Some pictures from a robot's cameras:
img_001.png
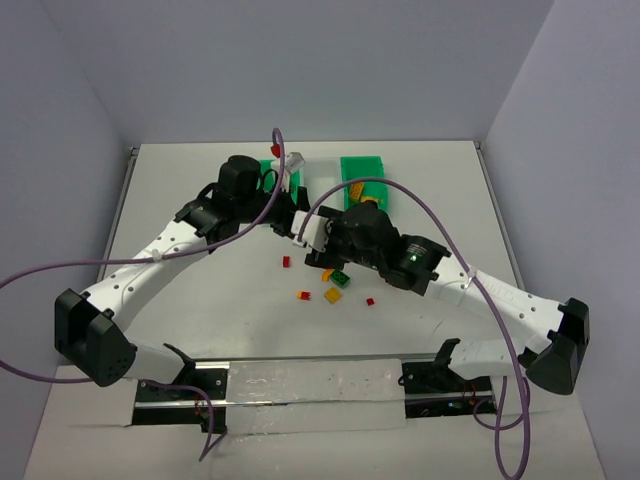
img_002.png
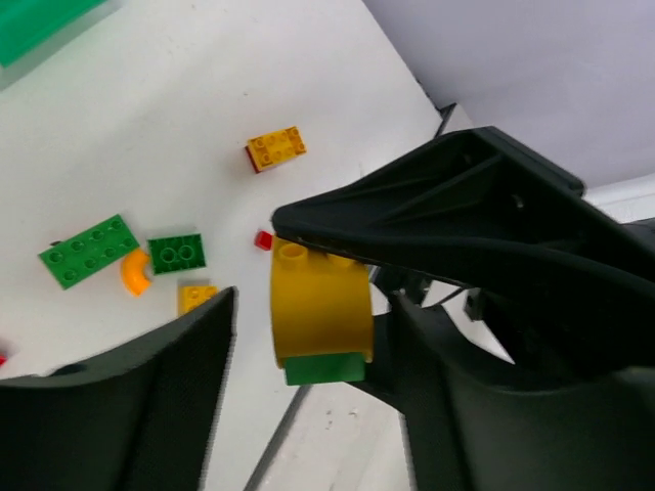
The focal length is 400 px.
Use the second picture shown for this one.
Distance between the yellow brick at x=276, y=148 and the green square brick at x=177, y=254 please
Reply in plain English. That's roughly 14.6 cm.
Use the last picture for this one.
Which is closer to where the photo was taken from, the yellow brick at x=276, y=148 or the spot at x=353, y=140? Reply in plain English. the yellow brick at x=276, y=148
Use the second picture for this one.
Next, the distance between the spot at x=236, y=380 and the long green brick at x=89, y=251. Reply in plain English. My estimate is 18.2 cm.
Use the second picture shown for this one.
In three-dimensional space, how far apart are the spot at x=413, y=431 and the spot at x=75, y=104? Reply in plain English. ~37.1 cm
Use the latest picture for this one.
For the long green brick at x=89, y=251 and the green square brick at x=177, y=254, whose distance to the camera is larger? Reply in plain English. The green square brick sits farther back.
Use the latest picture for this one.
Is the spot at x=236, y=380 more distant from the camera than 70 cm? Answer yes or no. No.
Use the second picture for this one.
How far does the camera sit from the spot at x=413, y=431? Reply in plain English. The camera is 10.5 cm from the spot at x=413, y=431.
